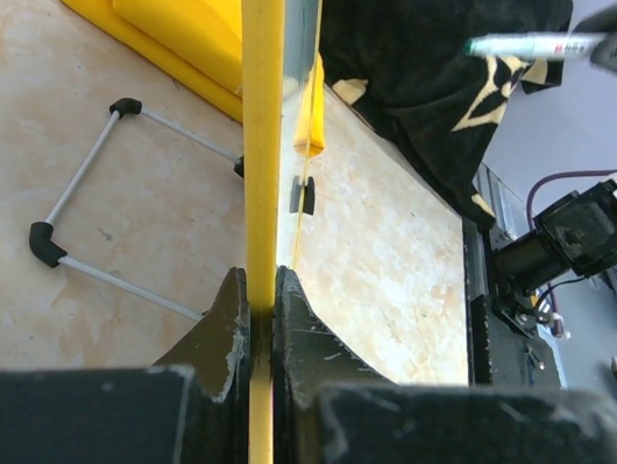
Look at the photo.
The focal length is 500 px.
gripper approach distance the white marker at (547,43)	134 mm.
the white marker at (547,43) horizontal side vs hand	Right.
